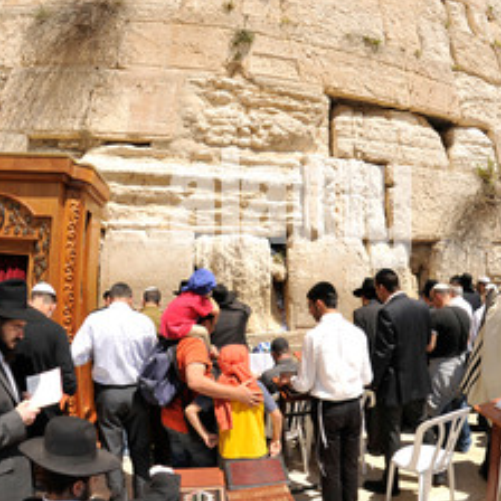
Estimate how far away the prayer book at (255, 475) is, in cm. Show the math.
Endpoints: (224, 475), (286, 470)
Actual size: about 29.5 cm
Size in the image = sqrt((286 - 224)^2 + (475 - 470)^2) = 62 px
Focal length: about 510 px
Depth = focal length * actual size / size in the image = 510 * 29.5 / 62 = 242.7 cm
